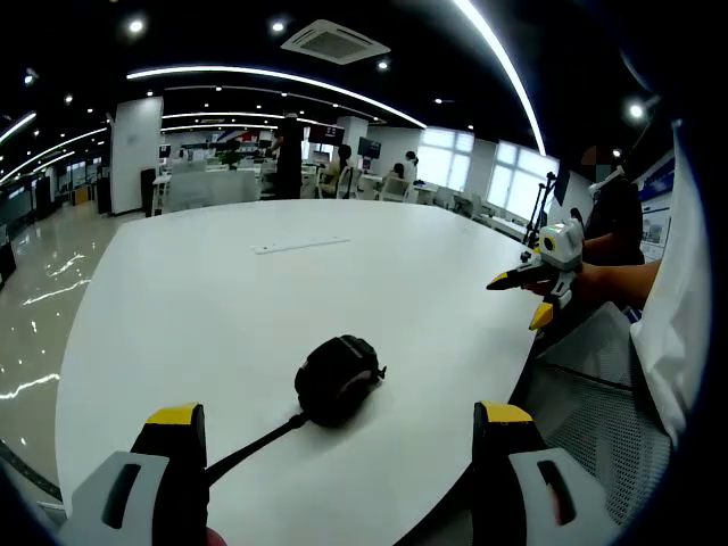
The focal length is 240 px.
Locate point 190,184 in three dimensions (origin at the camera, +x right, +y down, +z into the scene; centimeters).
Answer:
(-75.5, -48.5, 87.7)

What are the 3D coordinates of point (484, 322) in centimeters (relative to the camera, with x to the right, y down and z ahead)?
(27.6, 7.2, 44.7)

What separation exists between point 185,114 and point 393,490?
304.90 inches

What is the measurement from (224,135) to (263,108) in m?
1.337

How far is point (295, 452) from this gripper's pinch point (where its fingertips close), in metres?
0.139

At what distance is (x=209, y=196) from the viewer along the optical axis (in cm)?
94.4

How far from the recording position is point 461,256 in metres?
0.804

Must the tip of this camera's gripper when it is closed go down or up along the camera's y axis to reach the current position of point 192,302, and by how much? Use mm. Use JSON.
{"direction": "up", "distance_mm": 34}

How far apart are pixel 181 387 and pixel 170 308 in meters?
0.171

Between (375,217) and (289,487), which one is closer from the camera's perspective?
(289,487)

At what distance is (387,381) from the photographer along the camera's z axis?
291 mm

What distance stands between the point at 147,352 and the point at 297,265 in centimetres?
36.2

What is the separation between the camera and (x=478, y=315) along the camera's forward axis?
1.534 feet

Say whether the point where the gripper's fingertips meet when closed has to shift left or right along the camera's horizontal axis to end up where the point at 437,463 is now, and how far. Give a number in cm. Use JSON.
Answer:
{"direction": "right", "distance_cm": 8.7}

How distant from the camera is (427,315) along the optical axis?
1.438ft

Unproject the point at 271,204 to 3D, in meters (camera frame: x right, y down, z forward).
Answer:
(-0.368, -0.385, 1.023)

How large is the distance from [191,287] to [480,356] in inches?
20.97

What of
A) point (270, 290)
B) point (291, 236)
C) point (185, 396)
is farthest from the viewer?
point (291, 236)

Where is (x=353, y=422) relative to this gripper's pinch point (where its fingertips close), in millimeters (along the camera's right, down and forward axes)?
(-2, 87, 117)

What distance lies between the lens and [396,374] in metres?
0.302

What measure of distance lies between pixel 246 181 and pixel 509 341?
1.256 metres

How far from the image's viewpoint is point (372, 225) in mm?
918

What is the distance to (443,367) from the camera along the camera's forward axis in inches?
12.69

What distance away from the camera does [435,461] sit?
19.6cm

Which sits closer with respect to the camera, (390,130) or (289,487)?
(289,487)

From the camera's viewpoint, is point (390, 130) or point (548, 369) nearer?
point (548, 369)

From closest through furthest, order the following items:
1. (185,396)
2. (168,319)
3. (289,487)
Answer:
(289,487) → (185,396) → (168,319)
